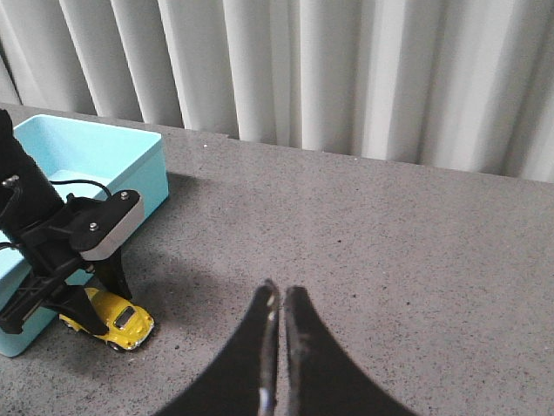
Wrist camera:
Query: The spot at pixel (275,170) vs the spot at pixel (456,23), which is nearer the lens?
Result: The spot at pixel (456,23)
Query: i need the depth for the spot at pixel (9,289)
Result: 42.0 cm
Query: Depth to the spot at pixel (502,267), please.
Result: 51.3 cm
